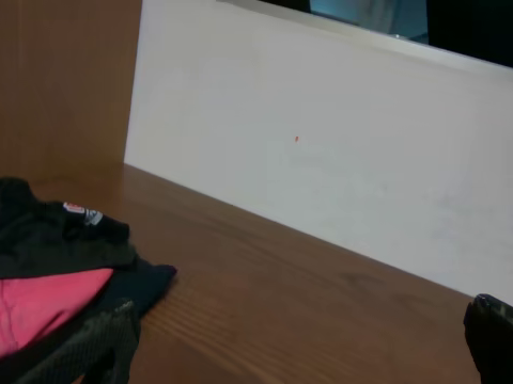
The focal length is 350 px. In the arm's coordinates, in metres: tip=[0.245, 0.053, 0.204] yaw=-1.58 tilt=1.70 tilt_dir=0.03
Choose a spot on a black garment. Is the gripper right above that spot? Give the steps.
Black garment: pixel (29, 238)
Going straight down, the gripper lands: below the picture
Gap right in the picture ≈ -0.260 m
Gap up in the picture ≈ 0.268 m
Picture right, in the arm's axes = (cos(yaw), sin(yaw)) = (cos(-1.58), sin(-1.58)) = (-0.009, -1.000)
Picture up, in the arm's axes = (-sin(yaw), cos(yaw)) = (1.000, -0.009)
Move = gap right * picture right + gap up * picture up = -0.260 * (-0.009, -1.000) + 0.268 * (1.000, -0.009) = (0.270, 0.258) m
Goal = tip + move = (0.245, 0.053) + (0.270, 0.258) = (0.515, 0.311) m
Distance to move = sqrt(0.270^2 + 0.258^2) = 0.373 m
Lined up (within 0.02 m)? 0.373 >= 0.02, so no
